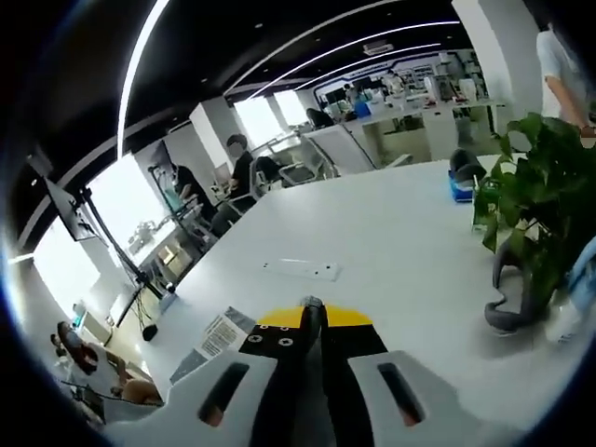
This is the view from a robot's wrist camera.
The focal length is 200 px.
**Which one is closer to the lens, the point at (251, 191) or the point at (300, 296), in this image? Use a full sentence.**
Measured from the camera, the closer of the point at (251, 191) and the point at (300, 296) is the point at (300, 296).

**What is the depth value of the point at (300, 102)? Use a full sentence.**
The scene depth at the point at (300, 102) is 5.77 m.

**If you measured straight from the point at (438, 101) to the point at (155, 263) with a ruler, what would you get? Use a full sentence.**
Measured in 3D, the distance from the point at (438, 101) to the point at (155, 263) is 4.39 m.

**What's the length of the vector from the point at (300, 296) to the point at (300, 102)? Use a full sentence.**
The point at (300, 296) and the point at (300, 102) sit about 6.65 m from each other.

**Range to the point at (155, 263)? Use a full sentence.**
The camera sees the point at (155, 263) at a depth of 1.77 m.

